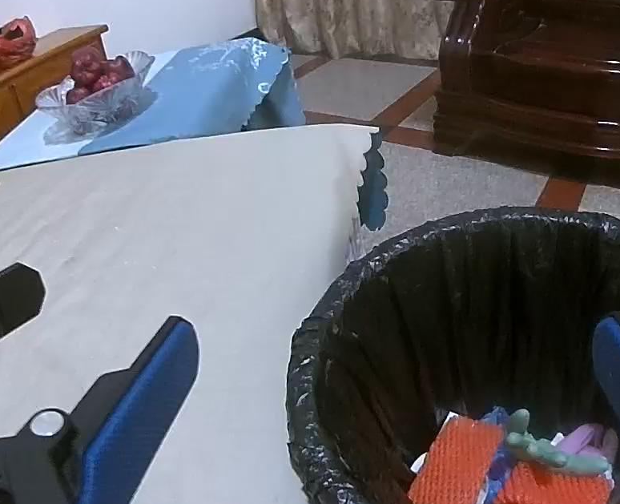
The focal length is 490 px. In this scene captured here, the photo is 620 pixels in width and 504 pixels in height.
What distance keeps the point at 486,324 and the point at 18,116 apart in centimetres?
156.3

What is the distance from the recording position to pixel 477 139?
4.666 ft

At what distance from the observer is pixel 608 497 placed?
357mm

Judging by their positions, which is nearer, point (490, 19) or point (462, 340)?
point (462, 340)

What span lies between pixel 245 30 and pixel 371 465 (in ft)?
8.89

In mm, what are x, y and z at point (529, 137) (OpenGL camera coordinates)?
(618, 317, -1270)

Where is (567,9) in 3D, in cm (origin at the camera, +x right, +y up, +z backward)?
(90.3, 85.4, -142.1)

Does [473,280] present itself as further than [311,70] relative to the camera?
No

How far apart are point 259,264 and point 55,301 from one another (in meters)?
0.24

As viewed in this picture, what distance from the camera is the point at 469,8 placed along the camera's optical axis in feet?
4.13

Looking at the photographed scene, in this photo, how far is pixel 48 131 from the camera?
951mm

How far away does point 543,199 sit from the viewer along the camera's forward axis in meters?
1.23

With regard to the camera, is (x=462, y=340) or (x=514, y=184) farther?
(x=514, y=184)

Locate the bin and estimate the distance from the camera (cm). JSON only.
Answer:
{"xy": [524, 239], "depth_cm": 41.3}

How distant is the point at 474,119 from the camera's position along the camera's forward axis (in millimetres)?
1364

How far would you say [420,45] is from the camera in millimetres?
2203

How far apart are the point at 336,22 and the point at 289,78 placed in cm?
132.6

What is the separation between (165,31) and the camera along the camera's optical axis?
219.6cm
